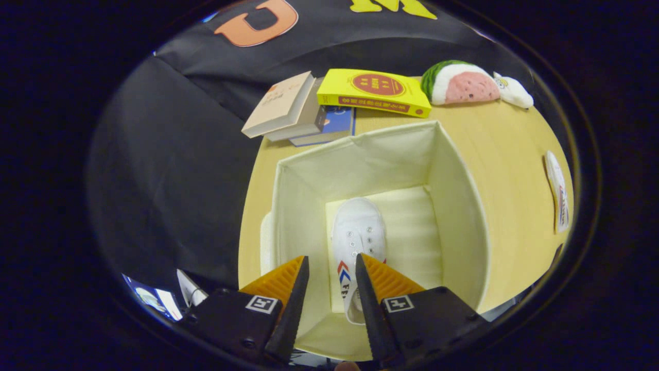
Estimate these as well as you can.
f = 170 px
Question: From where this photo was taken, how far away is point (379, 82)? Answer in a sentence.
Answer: Point (379, 82) is at a depth of 32.4 centimeters.

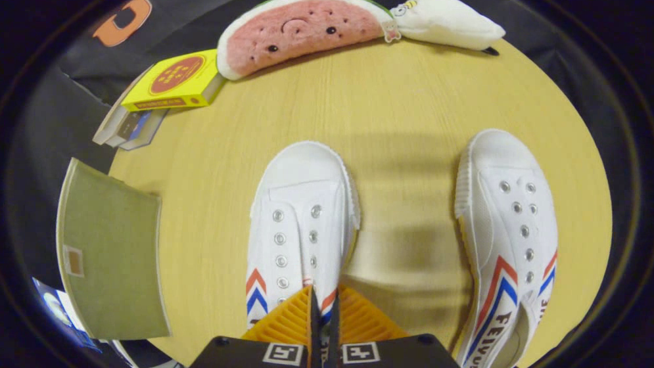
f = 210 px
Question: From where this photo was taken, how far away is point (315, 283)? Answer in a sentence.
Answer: Point (315, 283) is at a depth of 12.1 centimeters.

